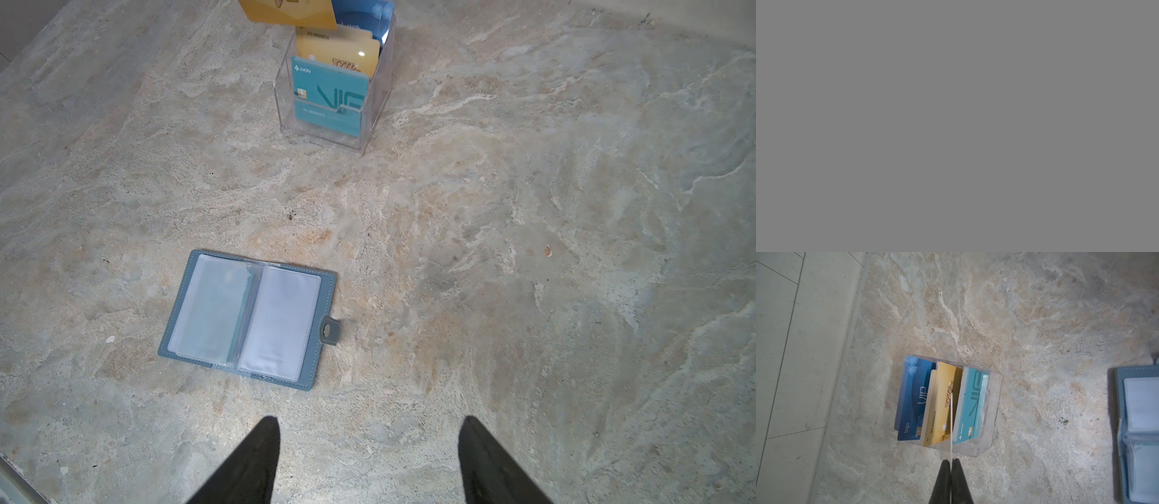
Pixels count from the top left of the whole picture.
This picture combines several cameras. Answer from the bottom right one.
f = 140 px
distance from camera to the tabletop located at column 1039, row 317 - 0.20 m
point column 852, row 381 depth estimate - 0.28 m
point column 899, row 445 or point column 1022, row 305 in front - point column 1022, row 305
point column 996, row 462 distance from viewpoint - 0.21 m
